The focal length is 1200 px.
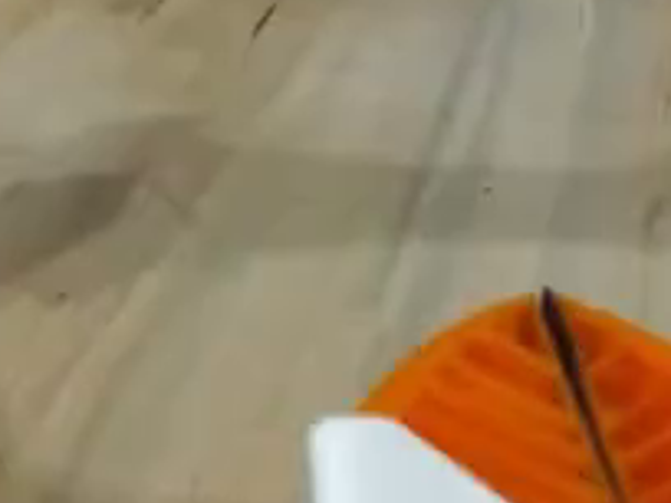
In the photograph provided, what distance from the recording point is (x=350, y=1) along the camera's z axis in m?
0.720

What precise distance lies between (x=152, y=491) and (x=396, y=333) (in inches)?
4.92

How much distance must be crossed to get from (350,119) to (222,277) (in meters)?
0.156

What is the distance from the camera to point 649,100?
66.0 centimetres

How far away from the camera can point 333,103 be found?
0.608 m

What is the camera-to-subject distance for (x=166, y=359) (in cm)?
42.6

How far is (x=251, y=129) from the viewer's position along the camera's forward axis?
0.573m

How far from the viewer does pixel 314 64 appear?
64.4 cm

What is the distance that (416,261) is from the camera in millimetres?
502

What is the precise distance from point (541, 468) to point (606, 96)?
0.548 metres

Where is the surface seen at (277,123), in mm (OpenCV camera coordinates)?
(-28, -62, 583)

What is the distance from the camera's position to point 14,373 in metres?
0.407

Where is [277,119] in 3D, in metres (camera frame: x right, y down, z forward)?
(-0.029, -0.064, 0.586)

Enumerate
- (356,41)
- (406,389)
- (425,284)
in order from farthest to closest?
(356,41), (425,284), (406,389)

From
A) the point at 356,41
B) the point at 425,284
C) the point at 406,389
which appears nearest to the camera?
the point at 406,389

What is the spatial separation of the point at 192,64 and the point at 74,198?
0.148 metres

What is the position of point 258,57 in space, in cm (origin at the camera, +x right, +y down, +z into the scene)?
(-4.2, -10.4, 63.9)

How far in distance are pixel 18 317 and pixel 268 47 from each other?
270mm

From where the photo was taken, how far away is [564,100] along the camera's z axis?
64.6cm

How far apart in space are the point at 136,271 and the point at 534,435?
34.4cm

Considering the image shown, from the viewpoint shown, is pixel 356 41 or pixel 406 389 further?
pixel 356 41

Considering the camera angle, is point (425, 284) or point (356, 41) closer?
point (425, 284)
